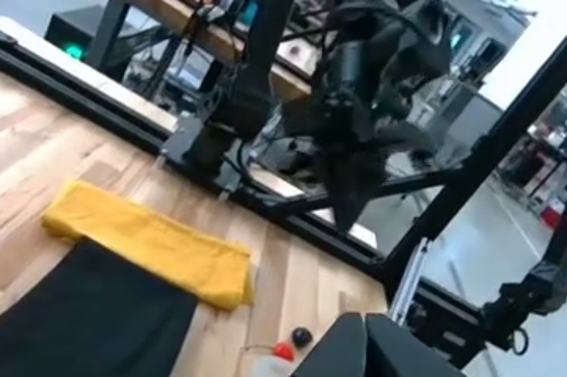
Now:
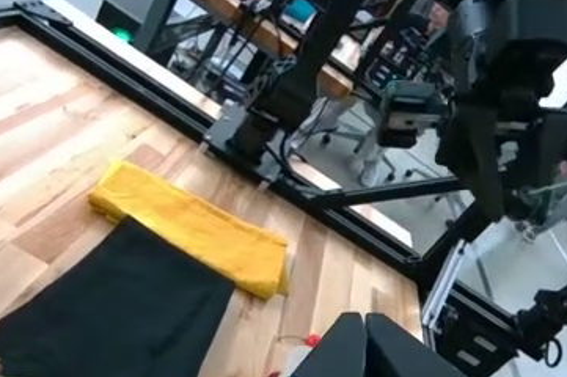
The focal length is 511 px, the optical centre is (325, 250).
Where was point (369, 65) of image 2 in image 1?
[327, 68]
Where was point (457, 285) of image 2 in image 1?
[423, 282]
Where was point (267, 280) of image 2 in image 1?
[231, 291]
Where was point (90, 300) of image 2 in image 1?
[47, 326]
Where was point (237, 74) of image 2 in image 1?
[196, 83]
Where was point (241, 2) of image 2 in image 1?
[193, 11]
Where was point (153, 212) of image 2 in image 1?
[110, 231]
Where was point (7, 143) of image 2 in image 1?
out of view
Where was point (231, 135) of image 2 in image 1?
[188, 148]
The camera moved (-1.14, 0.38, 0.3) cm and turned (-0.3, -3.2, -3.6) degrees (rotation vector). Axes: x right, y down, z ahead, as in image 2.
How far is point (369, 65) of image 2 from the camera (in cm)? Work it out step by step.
In image 1: (327, 68)
Lens distortion: small
Corrected for the turn = (327, 68) rotated by (0.3, 3.2, 3.6) degrees = (367, 66)
Disparity in x = 367 - 369 = -2 px, too small to triangulate
Depth by eye: about 190.7 cm
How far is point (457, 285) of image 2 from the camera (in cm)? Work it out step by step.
In image 1: (423, 282)
Lens distortion: small
Corrected for the turn = (423, 282) rotated by (0.3, 3.2, 3.6) degrees = (451, 287)
Disparity in x = 451 - 457 = -6 px, too small to triangulate
Depth by eye: about 91.1 cm
